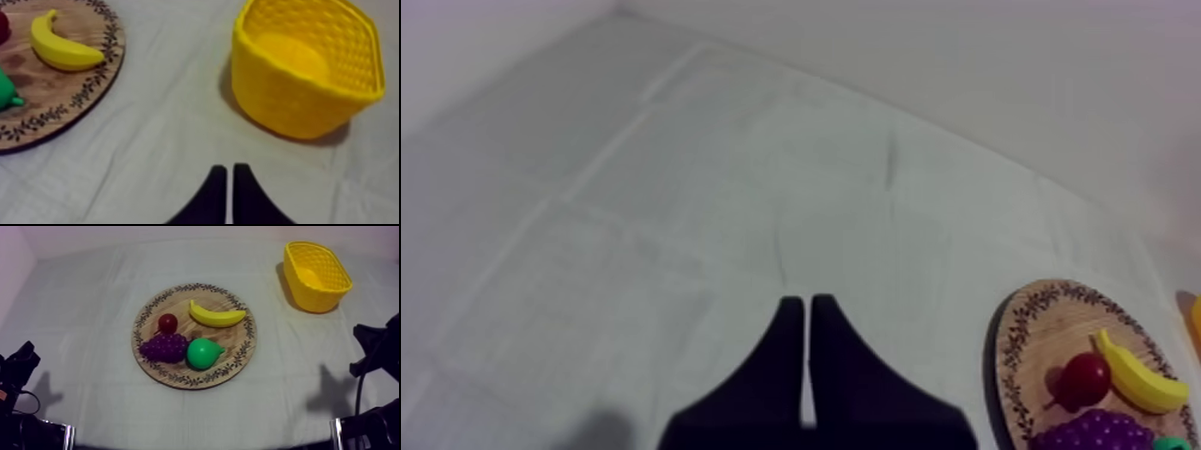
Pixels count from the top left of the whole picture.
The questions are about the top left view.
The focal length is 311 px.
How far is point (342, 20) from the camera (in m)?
0.436
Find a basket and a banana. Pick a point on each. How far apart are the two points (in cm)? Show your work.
Basket: pixel (300, 103), depth ≈ 31.1 cm
Banana: pixel (61, 46), depth ≈ 31.2 cm
Gap in the image plane ≈ 28.0 cm
Depth gap = 31.2 − 31.1 = 0.1 cm
Distance = √(gap in the image plane² + depth gap²) = √(28.0² + 0.1²) = 28.0 cm
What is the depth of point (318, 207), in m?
0.328
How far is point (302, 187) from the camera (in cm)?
33.8
